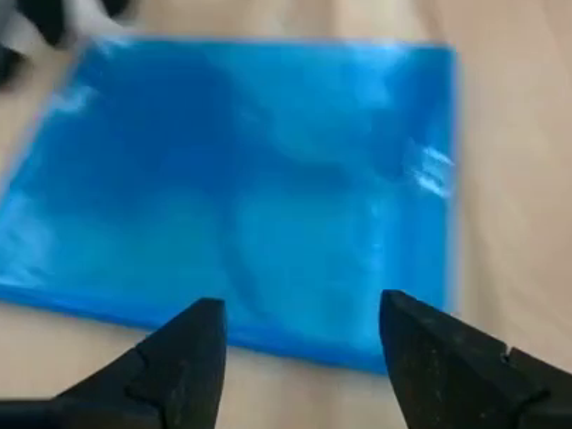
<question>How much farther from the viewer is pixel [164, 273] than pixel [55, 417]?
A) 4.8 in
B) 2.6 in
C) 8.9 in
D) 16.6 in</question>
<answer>A)</answer>
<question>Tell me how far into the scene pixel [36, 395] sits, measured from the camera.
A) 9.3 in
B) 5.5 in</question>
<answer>B)</answer>
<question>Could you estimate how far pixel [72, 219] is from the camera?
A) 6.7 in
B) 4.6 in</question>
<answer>A)</answer>
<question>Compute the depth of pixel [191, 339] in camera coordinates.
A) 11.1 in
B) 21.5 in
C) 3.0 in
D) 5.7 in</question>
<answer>C)</answer>
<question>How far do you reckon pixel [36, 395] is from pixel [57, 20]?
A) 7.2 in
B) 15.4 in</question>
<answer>A)</answer>
